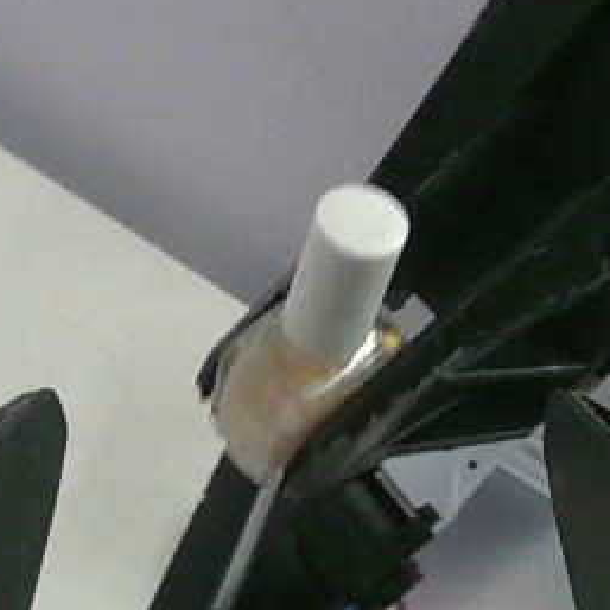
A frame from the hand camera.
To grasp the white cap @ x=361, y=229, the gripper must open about 15 millimetres.
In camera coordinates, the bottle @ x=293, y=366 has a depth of 174 millimetres.
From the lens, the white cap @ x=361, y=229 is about 153 millimetres away.
